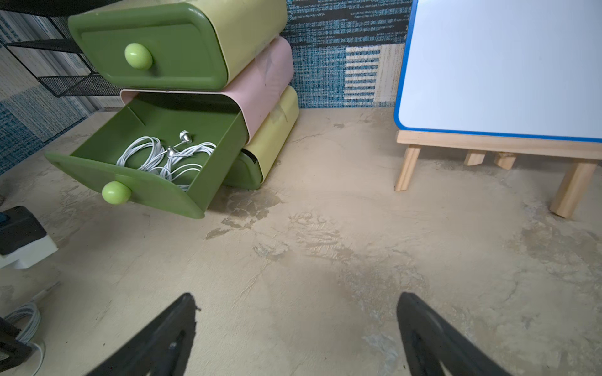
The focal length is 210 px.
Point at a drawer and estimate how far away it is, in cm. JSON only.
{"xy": [172, 44], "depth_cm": 22.1}
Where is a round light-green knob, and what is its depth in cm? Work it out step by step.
Location: (139, 56)
Edges: (130, 65), (146, 48)
Apparent span = sqrt((146 - 130)^2 + (65 - 48)^2) = 23 px
Physical span: about 2.5 cm
Depth = focal length * physical span / apparent span = 210 * 2.5 / 23 = 22.8 cm
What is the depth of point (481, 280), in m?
0.23
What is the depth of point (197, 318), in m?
0.23
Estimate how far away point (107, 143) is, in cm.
30.1
